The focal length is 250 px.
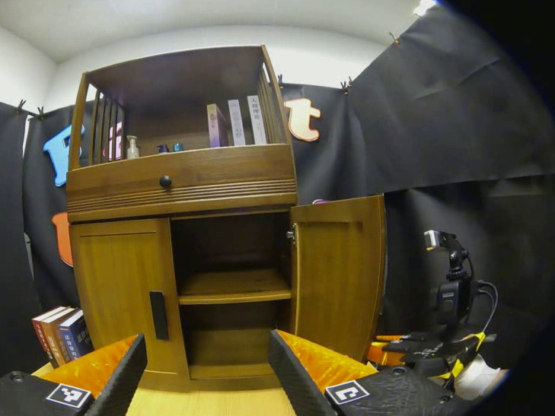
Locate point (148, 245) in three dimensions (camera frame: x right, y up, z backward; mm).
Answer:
(-292, -96, -493)

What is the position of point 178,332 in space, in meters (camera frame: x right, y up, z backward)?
(-0.229, -0.354, -0.493)

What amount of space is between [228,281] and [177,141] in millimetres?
701

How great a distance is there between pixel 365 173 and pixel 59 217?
1613 millimetres

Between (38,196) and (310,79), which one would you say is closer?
(38,196)

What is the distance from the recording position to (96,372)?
6.4cm

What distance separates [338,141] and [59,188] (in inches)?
58.39

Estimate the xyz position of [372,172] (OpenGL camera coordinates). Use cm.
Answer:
(52.1, 22.0, -123.4)

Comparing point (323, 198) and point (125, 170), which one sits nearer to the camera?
point (125, 170)

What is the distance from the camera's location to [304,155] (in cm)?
120.8

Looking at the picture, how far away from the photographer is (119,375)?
0.227 ft

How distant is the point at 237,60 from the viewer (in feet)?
2.16

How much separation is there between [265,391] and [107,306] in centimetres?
56.1

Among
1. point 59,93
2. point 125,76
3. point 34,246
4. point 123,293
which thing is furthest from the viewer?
point 59,93

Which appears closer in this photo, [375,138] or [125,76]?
[125,76]

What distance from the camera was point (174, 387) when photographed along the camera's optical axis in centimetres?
52.3

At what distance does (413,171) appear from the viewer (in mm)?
950

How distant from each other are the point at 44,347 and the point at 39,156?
3.636 feet

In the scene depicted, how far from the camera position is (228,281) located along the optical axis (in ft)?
2.21

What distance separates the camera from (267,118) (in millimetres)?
764

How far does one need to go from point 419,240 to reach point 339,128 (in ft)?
2.52

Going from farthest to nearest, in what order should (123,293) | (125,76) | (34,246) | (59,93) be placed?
(59,93) → (34,246) → (125,76) → (123,293)

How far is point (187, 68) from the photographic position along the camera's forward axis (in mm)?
655
